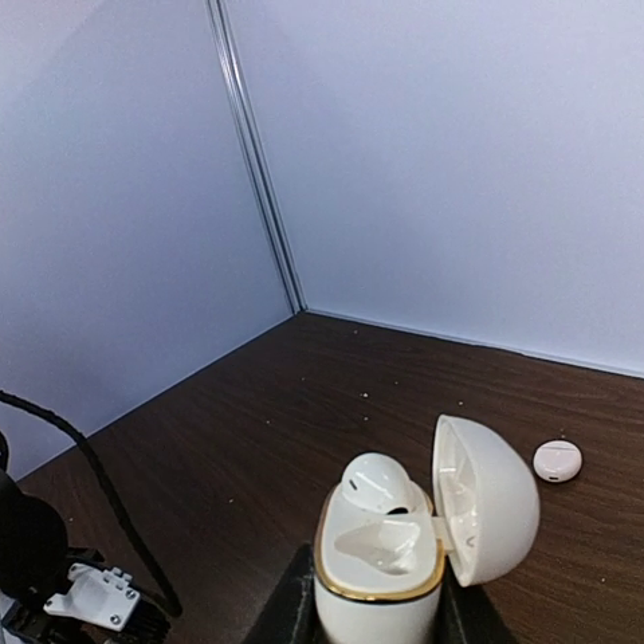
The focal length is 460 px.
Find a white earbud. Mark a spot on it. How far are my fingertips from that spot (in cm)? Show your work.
Where the fingertips would meet: at (374, 562), depth: about 9.2 cm
White earbud: at (377, 486), depth: about 8.8 cm
Forward = object depth - fingertip depth = 8.8 - 9.2 = -0.4 cm
Right of the fingertips: about 0.0 cm
Down from the fingertips: about -2.1 cm
Total distance = sqrt(forward^2 + right^2 + down^2) = sqrt((-0.4)^2 + 0.0^2 + (-2.1)^2) = 2.1 cm
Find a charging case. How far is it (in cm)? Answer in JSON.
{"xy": [380, 562], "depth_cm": 7.0}
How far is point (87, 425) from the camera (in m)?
0.725
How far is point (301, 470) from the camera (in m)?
0.511
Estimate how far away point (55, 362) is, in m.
0.673
